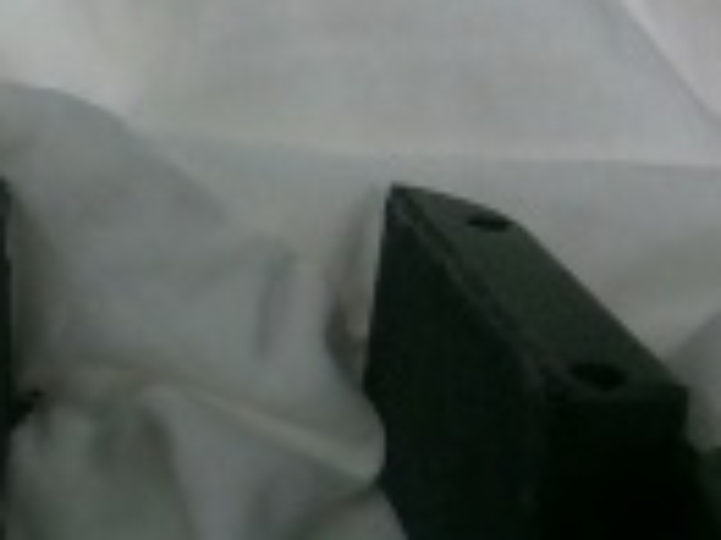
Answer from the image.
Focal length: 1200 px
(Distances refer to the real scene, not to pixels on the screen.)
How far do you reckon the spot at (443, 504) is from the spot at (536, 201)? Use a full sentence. The direct distance between the spot at (443, 504) and the spot at (536, 201) works out to 5.3 cm.
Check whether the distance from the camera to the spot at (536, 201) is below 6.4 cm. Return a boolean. False
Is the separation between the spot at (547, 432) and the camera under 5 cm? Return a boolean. False
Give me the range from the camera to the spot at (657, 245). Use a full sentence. Looking through the camera, the spot at (657, 245) is about 13.5 cm away.
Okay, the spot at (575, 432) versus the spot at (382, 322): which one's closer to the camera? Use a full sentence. The spot at (575, 432) and the spot at (382, 322) differ in depth, and the closer of them is the spot at (575, 432).
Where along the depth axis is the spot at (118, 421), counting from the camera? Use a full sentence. From where the picture was taken, the spot at (118, 421) is about 11.2 cm away.
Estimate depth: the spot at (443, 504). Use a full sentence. The camera sees the spot at (443, 504) at a depth of 9.3 cm.
